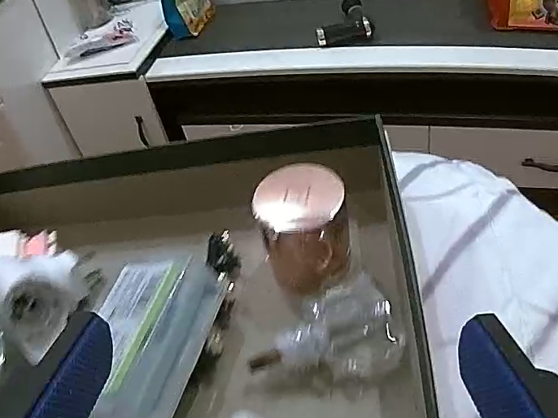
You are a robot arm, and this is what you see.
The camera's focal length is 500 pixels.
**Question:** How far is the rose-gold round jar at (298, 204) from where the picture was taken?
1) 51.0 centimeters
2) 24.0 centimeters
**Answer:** 2)

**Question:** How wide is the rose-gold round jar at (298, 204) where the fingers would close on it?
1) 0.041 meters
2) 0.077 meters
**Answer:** 1)

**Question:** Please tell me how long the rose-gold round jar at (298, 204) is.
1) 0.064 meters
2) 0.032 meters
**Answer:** 1)

